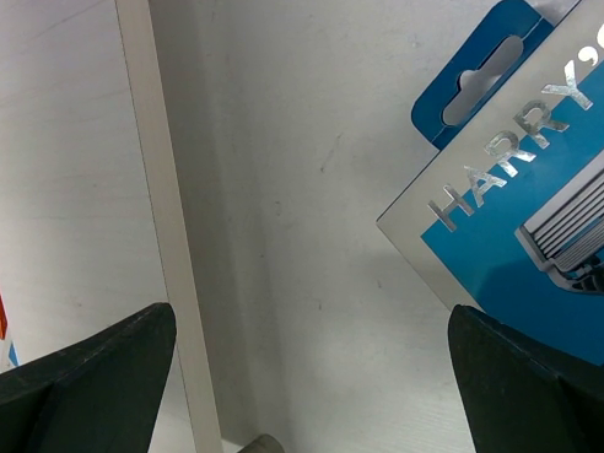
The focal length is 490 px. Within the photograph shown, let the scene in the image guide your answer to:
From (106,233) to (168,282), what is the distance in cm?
4.6

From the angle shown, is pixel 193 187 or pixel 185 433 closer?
pixel 185 433

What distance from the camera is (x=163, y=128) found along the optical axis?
21.0 cm

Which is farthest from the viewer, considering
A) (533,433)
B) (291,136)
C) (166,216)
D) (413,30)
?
(291,136)

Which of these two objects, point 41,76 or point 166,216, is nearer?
point 166,216

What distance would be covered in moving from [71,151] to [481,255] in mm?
194

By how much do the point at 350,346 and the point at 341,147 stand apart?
9.7 centimetres

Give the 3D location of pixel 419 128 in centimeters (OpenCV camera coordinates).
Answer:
(4.2, -3.5, 17.2)

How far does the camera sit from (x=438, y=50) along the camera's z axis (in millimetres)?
181

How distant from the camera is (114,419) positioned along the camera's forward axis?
0.105 metres

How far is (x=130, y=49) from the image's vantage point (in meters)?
0.197

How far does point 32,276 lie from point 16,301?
0.126 feet

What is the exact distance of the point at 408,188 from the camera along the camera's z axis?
16.5 centimetres

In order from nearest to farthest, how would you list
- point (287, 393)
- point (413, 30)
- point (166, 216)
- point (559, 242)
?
1. point (559, 242)
2. point (413, 30)
3. point (166, 216)
4. point (287, 393)

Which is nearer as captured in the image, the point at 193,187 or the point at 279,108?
the point at 279,108

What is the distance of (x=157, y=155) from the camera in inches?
8.16

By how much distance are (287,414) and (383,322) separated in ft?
0.314

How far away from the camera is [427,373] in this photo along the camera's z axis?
213 mm

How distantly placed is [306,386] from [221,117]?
5.98 inches

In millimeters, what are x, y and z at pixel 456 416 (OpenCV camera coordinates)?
(68, 84, 208)

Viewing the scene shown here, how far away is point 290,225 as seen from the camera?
245 millimetres

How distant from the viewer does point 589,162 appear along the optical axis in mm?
130

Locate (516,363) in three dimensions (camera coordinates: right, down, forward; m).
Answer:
(0.043, 0.028, 0.096)
